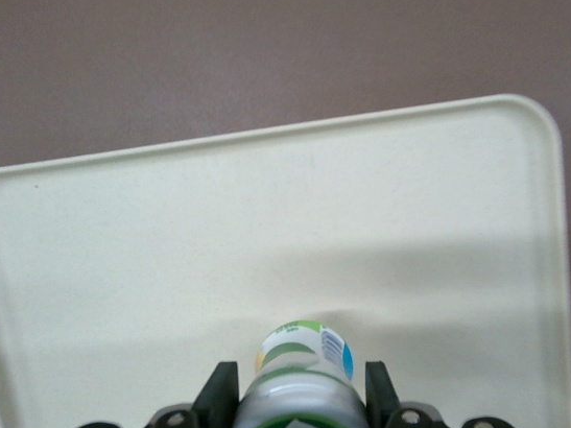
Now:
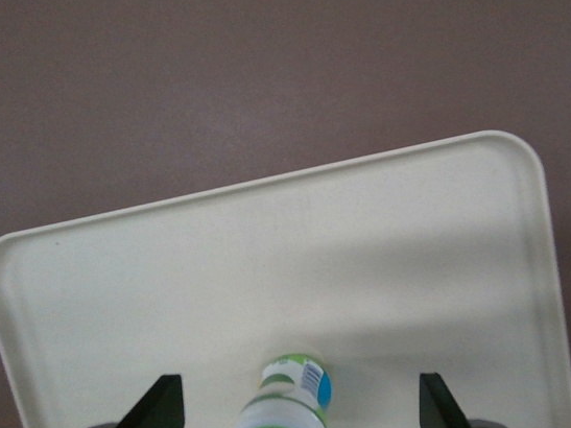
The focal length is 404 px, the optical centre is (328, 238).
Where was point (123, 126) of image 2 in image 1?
[118, 65]
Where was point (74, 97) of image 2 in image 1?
[66, 29]
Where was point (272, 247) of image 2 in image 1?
[271, 205]
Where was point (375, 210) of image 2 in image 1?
[381, 172]
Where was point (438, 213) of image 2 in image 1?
[447, 179]
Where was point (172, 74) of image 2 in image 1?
[176, 12]
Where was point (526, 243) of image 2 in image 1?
[535, 217]
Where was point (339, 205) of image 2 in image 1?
[344, 164]
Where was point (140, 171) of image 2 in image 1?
[133, 114]
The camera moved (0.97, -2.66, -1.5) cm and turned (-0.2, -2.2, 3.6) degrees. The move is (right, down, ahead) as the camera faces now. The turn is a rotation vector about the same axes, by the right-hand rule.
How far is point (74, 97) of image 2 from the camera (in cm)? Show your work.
Same point in image 1: (66, 29)
Lens distortion: small
Corrected for the turn = (66, 29) rotated by (0.2, 2.2, -3.6) degrees = (75, 48)
Parallax in y = 48 - 97 = -49 px
Pixels from centre = 48 - 238 = -190 px
Depth = (focal length * move down - pixels from centre * move ahead) / parallax = (404 * (-2.66) - (-190) * (-1.5)) / (-49) = (-1074.64 - 285) / (-49) = -1359.64 / (-49) = 27.7 cm
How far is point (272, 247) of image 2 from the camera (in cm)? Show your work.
Same point in image 1: (271, 205)
Lens distortion: small
Corrected for the turn = (271, 205) rotated by (0.2, 2.2, -3.6) degrees = (285, 207)
Parallax in y = 207 - 247 = -40 px
Pixels from centre = 207 - 238 = -31 px
Depth = (focal length * move down - pixels from centre * move ahead) / parallax = (404 * (-2.66) - (-31) * (-1.5)) / (-40) = (-1074.64 - 46.5) / (-40) = -1121.14 / (-40) = 28.0 cm
